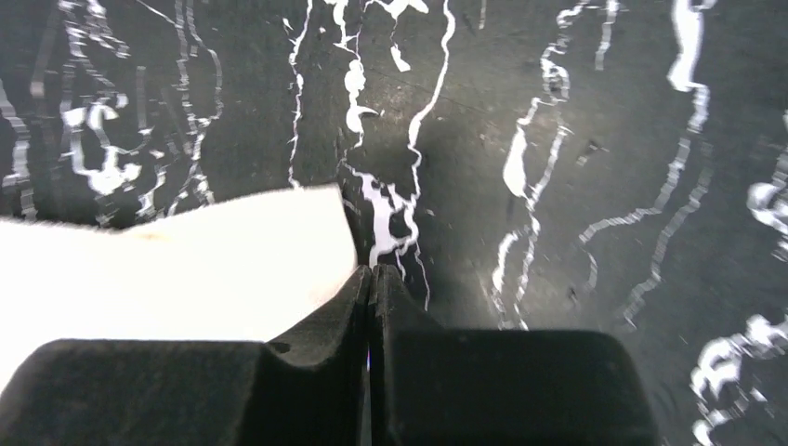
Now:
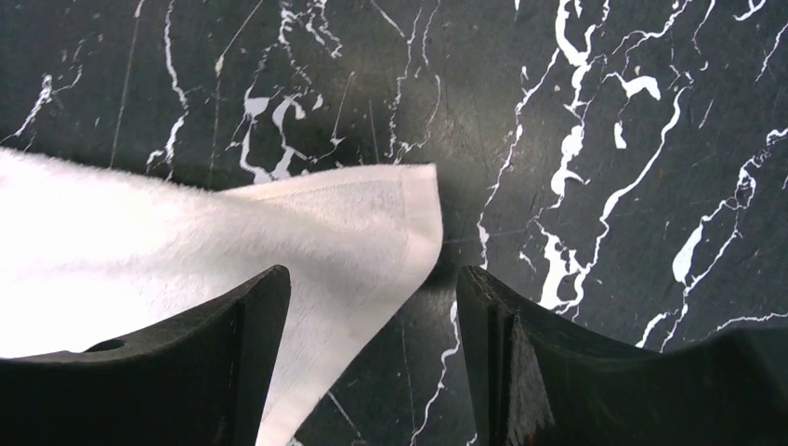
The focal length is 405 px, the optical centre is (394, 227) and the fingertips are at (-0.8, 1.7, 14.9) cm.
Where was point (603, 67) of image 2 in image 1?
out of view
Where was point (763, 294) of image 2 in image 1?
[619, 189]
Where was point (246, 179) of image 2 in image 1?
[83, 183]
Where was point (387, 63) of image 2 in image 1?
[166, 50]
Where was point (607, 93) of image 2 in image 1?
[372, 21]
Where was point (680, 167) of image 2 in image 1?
[475, 74]
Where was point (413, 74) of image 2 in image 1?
[191, 54]
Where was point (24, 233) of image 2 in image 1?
out of view
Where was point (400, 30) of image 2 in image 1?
[166, 17]
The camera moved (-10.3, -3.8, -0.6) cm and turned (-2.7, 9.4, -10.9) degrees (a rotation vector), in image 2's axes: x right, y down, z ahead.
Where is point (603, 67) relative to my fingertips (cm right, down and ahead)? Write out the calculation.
In image 1: out of view, so can't triangulate
Depth by eye ≈ 15.7 cm
Right of the camera = (x - centre x) × depth / focal length = (603 - 394) × 15.7 / 405 = 8.1 cm
Down from the camera = (y - centre y) × depth / focal length = (67 - 227) × 15.7 / 405 = -6.2 cm
Offset = (right, down, depth) - fingertips = (8.1, -6.2, 15.7) - (-0.8, 1.7, 14.9) = (8.9, -7.9, 0.8) cm
Between the fingers? no
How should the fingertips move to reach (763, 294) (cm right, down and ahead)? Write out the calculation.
In image 1: (619, 189)
Lens distortion: small
With the camera's turn undone = (619, 189) rotated by (2.7, -9.4, 10.9) degrees = (544, 208)
Disparity in x = 544 - 763 = -219 px
Pixels from centre = 544 - 394 = 150 px
Depth = (focal length × move right - pixels from centre × move ahead) / disparity = (405 × (-10.3) - 150 × (-0.6)) / (-219) = (-4171.5 - (-90)) / (-219) = -4081.5 / (-219) = 18.6 cm
Right of the camera ≈ 17.2 cm
Down from the camera ≈ 3.1 cm
Offset = (right, down, depth) - fingertips = (17.2, 3.1, 18.6) - (-0.8, 1.7, 14.9) = (18.0, 1.4, 3.7) cm
Between the fingers? no
